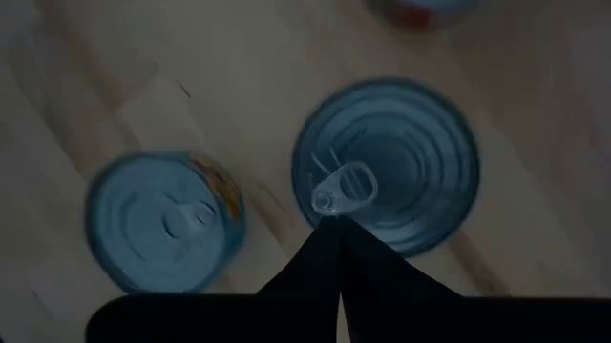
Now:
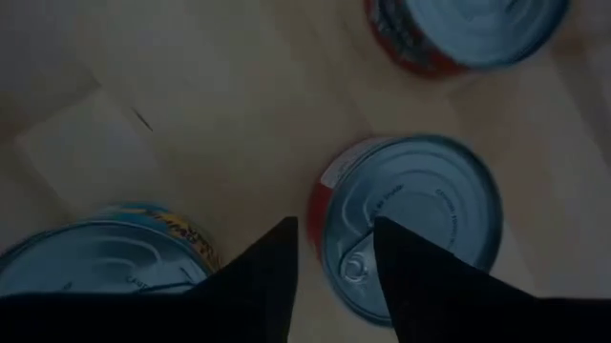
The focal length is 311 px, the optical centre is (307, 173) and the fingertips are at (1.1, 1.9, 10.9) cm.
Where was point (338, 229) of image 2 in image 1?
[308, 166]
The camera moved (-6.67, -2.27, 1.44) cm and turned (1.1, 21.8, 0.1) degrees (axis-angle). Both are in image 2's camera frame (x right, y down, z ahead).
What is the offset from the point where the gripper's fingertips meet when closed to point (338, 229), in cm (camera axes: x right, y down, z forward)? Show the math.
In image 1: (308, 166)
Lens distortion: small
Corrected for the turn = (308, 166) rotated by (-1.1, -21.8, -0.1) degrees = (184, 172)
Shift in x = 184 - 338 = -154 px
Pixels from centre = 184 - 307 = -123 px
Depth = (focal length × move right - pixels from centre × move ahead) / shift = (311 × (-6.67) - (-123) × 1.44) / (-154) = (-2074.37 - (-177.12)) / (-154) = -1897.25 / (-154) = 12.3 cm
Right of the camera = (x - centre x) × depth / focal length = (338 - 307) × 12.3 / 311 = 1.2 cm
Down from the camera = (y - centre y) × depth / focal length = (229 - 173) × 12.3 / 311 = 2.2 cm
From the fingertips = (right, down, depth) - fingertips = (1.2, 2.2, 12.3) - (1.1, 1.9, 10.9) = (0.1, 0.3, 1.4) cm
Between the fingers? maybe
